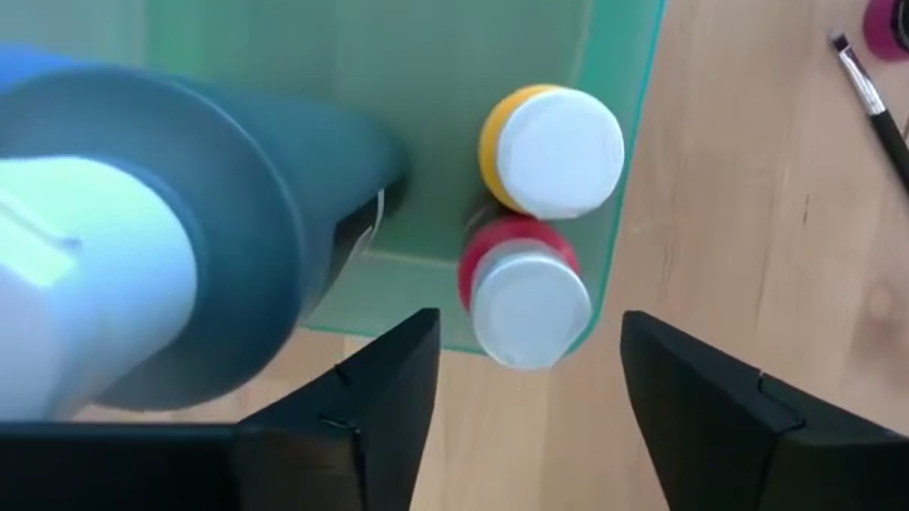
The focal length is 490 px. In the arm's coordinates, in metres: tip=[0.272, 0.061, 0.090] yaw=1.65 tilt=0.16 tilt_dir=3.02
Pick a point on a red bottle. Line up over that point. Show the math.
Red bottle: at (519, 285)
Spot straight below the gripper: (529, 330)
Error right in the image ≈ -0.003 m
Error up in the image ≈ 0.011 m
Image right, in the arm's axes = (cos(yaw), sin(yaw)) = (cos(1.65), sin(1.65)) = (-0.079, 0.997)
Image up, in the arm's axes = (-sin(yaw), cos(yaw)) = (-0.997, -0.079)
Move = error right × image right + error up × image up = -0.003 × (-0.079, 0.997) + 0.011 × (-0.997, -0.079) = (-0.011, -0.004) m
New position = tip + move = (0.272, 0.061) + (-0.011, -0.004) = (0.261, 0.057) m
Length of the move = √((-0.011)² + (-0.004)²) = 0.012 m
Lined up before moving (within 0.02 m)? 0.012 < 0.02, so yes
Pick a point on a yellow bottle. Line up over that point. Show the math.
Yellow bottle: at (554, 150)
Spot straight below the gripper: (529, 330)
Error right in the image ≈ 0.004 m
Error up in the image ≈ 0.040 m
Image right, in the arm's axes = (cos(yaw), sin(yaw)) = (cos(1.65), sin(1.65)) = (-0.079, 0.997)
Image up, in the arm's axes = (-sin(yaw), cos(yaw)) = (-0.997, -0.079)
Move = error right × image right + error up × image up = 0.004 × (-0.079, 0.997) + 0.040 × (-0.997, -0.079) = (-0.040, 0.001) m
New position = tip + move = (0.272, 0.061) + (-0.040, 0.001) = (0.232, 0.062) m
Length of the move = √((-0.040)² + 0.001²) = 0.040 m
Lined up before moving (within 0.02 m)? 0.040 ≥ 0.02, so no
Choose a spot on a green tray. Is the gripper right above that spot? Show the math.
Green tray: at (630, 62)
Spot straight below the gripper: (529, 330)
Error right in the image ≈ 0.051 m
Error up in the image ≈ 0.075 m
Image right, in the arm's axes = (cos(yaw), sin(yaw)) = (cos(1.65), sin(1.65)) = (-0.079, 0.997)
Image up, in the arm's axes = (-sin(yaw), cos(yaw)) = (-0.997, -0.079)
Move = error right × image right + error up × image up = 0.051 × (-0.079, 0.997) + 0.075 × (-0.997, -0.079) = (-0.079, 0.045) m
New position = tip + move = (0.272, 0.061) + (-0.079, 0.045) = (0.193, 0.106) m
Length of the move = √((-0.079)² + 0.045²) = 0.091 m
Lined up (within 0.02 m)? 0.091 ≥ 0.02, so no
